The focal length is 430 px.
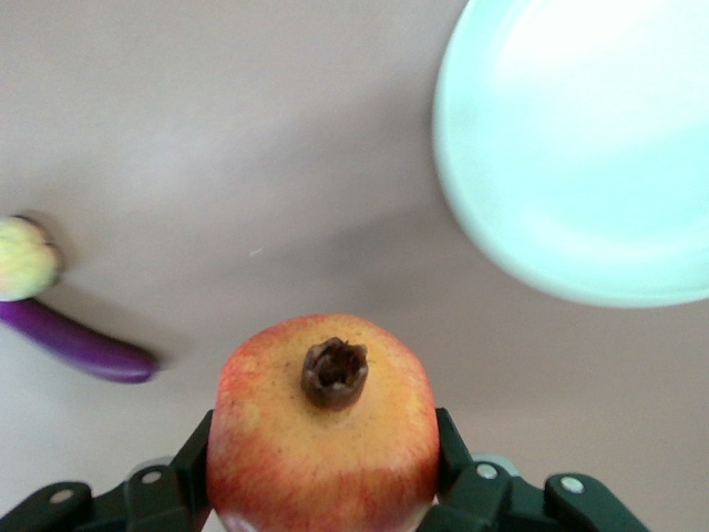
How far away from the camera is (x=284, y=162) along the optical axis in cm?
31.5

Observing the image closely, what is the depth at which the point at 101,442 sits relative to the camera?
566mm

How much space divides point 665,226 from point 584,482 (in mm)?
216

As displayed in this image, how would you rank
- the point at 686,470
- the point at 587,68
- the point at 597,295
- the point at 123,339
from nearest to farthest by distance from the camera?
the point at 587,68, the point at 597,295, the point at 686,470, the point at 123,339

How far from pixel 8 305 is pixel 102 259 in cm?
13.3

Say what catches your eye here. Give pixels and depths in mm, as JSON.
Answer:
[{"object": "pomegranate", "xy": [324, 426], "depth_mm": 115}, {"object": "green plate", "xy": [576, 145], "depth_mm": 251}]

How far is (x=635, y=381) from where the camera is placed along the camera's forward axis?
0.312 m

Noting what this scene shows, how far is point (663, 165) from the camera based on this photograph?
9.55 inches

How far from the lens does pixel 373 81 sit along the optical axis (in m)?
0.273

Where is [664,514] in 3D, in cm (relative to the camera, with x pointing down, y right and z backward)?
(20.7, 25.7, -35.6)

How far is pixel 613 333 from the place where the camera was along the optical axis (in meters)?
0.301

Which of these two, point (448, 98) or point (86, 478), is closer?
point (448, 98)

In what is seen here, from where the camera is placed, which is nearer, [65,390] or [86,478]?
[65,390]

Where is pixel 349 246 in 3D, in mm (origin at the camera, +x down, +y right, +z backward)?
(-16, -6, -330)

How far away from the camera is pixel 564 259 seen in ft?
0.908

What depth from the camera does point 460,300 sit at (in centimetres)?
32.4

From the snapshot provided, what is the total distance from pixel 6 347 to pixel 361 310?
0.480 m

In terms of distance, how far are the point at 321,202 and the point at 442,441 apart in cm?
22.4
